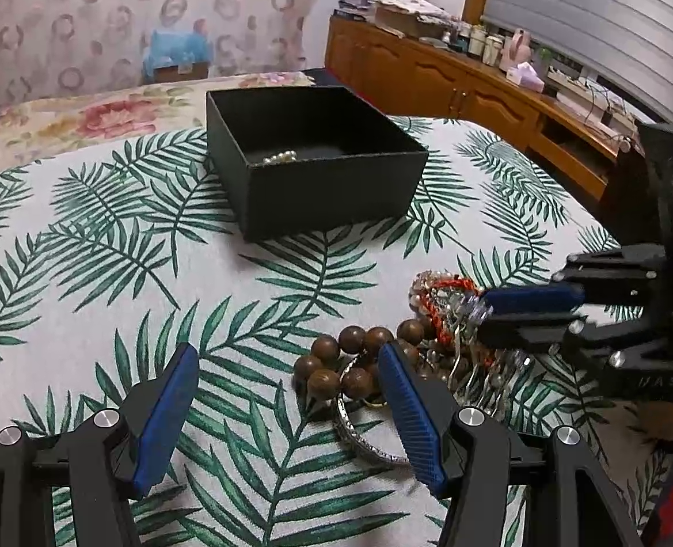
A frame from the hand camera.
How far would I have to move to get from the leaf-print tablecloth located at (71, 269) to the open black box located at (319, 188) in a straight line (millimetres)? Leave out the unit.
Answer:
160
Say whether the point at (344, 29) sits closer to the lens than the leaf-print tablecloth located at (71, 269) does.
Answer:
No.
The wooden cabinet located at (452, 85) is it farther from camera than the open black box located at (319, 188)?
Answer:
Yes.
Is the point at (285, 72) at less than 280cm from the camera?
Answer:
Yes.
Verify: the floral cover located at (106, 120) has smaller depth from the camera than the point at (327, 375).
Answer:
No.
